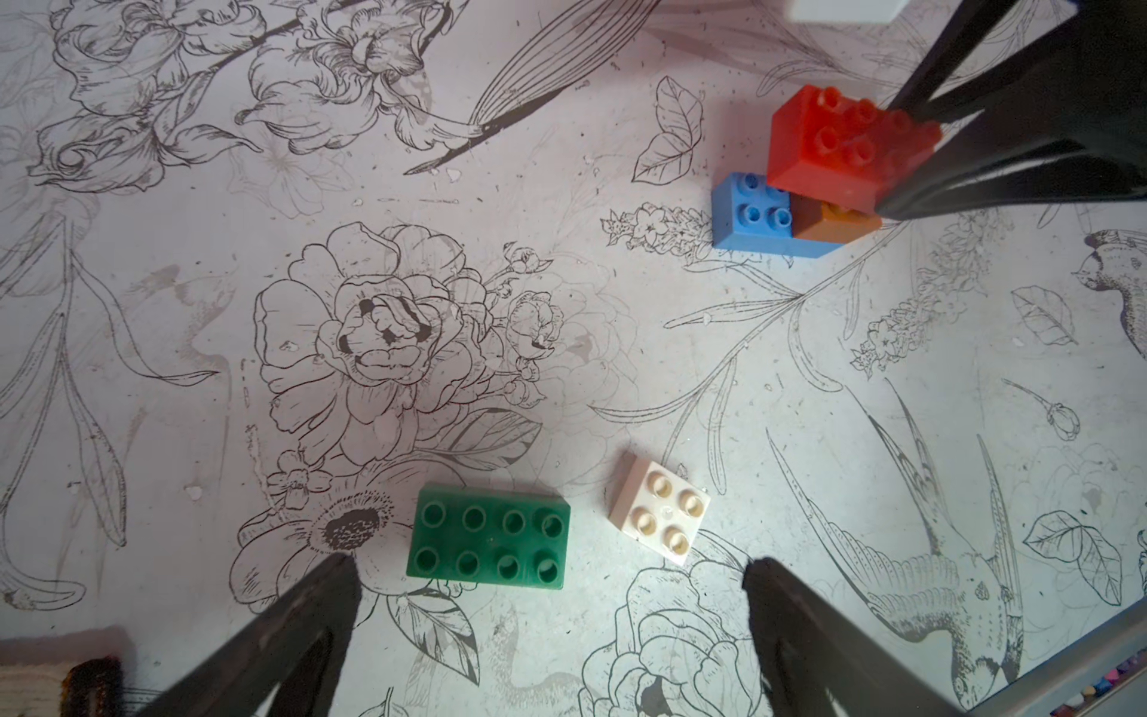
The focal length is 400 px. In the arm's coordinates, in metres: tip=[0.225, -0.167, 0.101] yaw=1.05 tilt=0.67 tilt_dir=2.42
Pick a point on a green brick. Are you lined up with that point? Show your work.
Green brick: at (490, 544)
Spot straight below the gripper: (528, 517)
Offset right in the picture: about -0.015 m
Offset up in the picture: about -0.010 m
Picture right, in the arm's axes = (cos(yaw), sin(yaw)) = (cos(1.05), sin(1.05)) = (0.498, 0.867)
Picture up, in the arm's axes = (-sin(yaw), cos(yaw)) = (-0.867, 0.498)
Move = offset right * picture right + offset up * picture up = -0.015 * (0.498, 0.867) + (-0.010) * (-0.867, 0.498) = (0.001, -0.018) m
Target = tip + move = (0.225, -0.167) + (0.001, -0.018) = (0.226, -0.185) m
Distance to move = sqrt(0.001^2 + (-0.018)^2) = 0.018 m
Lined up (within 0.02 m)? 0.018 < 0.02, so yes
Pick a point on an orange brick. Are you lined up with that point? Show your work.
Orange brick: at (835, 224)
Spot straight below the gripper: (528, 517)
Offset right in the picture: about 0.145 m
Offset up in the picture: about 0.123 m
Picture right, in the arm's axes = (cos(yaw), sin(yaw)) = (cos(1.05), sin(1.05)) = (0.498, 0.867)
Picture up, in the arm's axes = (-sin(yaw), cos(yaw)) = (-0.867, 0.498)
Move = offset right * picture right + offset up * picture up = 0.145 * (0.498, 0.867) + 0.123 * (-0.867, 0.498) = (-0.034, 0.187) m
Target = tip + move = (0.225, -0.167) + (-0.034, 0.187) = (0.191, 0.020) m
Distance to move = sqrt((-0.034)^2 + 0.187^2) = 0.190 m
Lined up (within 0.02 m)? 0.190 >= 0.02, so no
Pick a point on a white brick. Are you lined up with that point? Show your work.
White brick: at (661, 515)
Spot straight below the gripper: (528, 517)
Offset right in the picture: about 0.059 m
Offset up in the picture: about -0.002 m
Picture right, in the arm's axes = (cos(yaw), sin(yaw)) = (cos(1.05), sin(1.05)) = (0.498, 0.867)
Picture up, in the arm's axes = (-sin(yaw), cos(yaw)) = (-0.867, 0.498)
Move = offset right * picture right + offset up * picture up = 0.059 * (0.498, 0.867) + (-0.002) * (-0.867, 0.498) = (0.031, 0.050) m
Target = tip + move = (0.225, -0.167) + (0.031, 0.050) = (0.256, -0.117) m
Distance to move = sqrt(0.031^2 + 0.050^2) = 0.059 m
Lined up (within 0.02 m)? 0.059 >= 0.02, so no
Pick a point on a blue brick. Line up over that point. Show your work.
Blue brick: at (753, 214)
Spot straight below the gripper: (528, 517)
Offset right in the picture: about 0.112 m
Offset up in the picture: about 0.134 m
Picture right, in the arm's axes = (cos(yaw), sin(yaw)) = (cos(1.05), sin(1.05)) = (0.498, 0.867)
Picture up, in the arm's axes = (-sin(yaw), cos(yaw)) = (-0.867, 0.498)
Move = offset right * picture right + offset up * picture up = 0.112 * (0.498, 0.867) + 0.134 * (-0.867, 0.498) = (-0.060, 0.164) m
Target = tip + move = (0.225, -0.167) + (-0.060, 0.164) = (0.165, -0.003) m
Distance to move = sqrt((-0.060)^2 + 0.164^2) = 0.175 m
Lined up before the move (within 0.02 m)? 0.175 >= 0.02, so no
